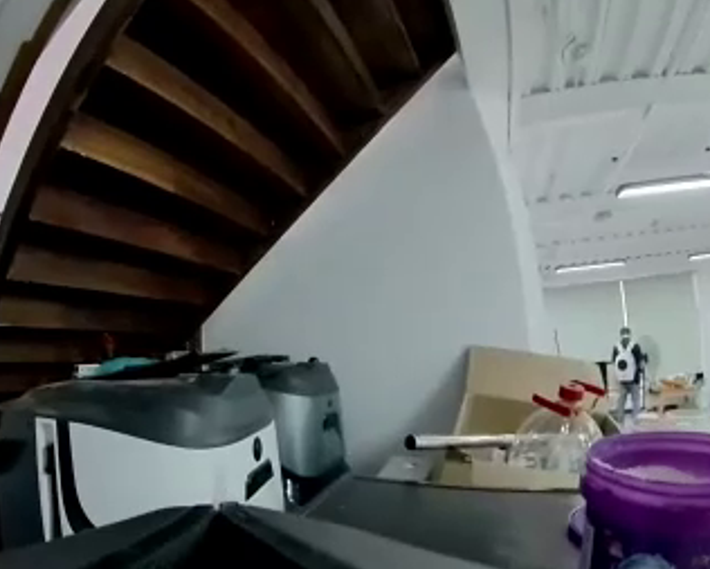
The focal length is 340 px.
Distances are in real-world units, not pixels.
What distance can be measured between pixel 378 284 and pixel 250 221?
685mm

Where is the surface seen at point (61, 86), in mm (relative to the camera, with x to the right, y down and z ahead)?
(-770, -633, 691)

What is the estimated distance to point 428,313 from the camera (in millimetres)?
1626

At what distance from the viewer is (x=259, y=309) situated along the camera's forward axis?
6.066ft

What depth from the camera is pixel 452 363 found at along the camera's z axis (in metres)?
1.564

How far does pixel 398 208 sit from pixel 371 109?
1.581 feet

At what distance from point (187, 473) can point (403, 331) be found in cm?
128.5

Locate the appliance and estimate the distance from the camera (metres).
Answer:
[162, 441], 0.446 metres

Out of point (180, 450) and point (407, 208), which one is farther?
point (407, 208)

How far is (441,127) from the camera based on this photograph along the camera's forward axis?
173.3cm

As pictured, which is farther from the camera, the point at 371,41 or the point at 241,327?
the point at 241,327

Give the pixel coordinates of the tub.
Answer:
[670,543]

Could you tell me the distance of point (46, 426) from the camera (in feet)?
1.381

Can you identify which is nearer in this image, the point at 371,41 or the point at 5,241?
the point at 5,241

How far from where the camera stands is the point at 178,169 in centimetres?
118.3

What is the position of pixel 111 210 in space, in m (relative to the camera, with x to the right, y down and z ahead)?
(-0.902, -0.327, 1.084)

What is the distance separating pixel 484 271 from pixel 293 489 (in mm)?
1200

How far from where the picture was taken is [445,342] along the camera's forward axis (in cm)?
158.6

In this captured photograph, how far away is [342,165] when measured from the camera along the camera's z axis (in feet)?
5.766
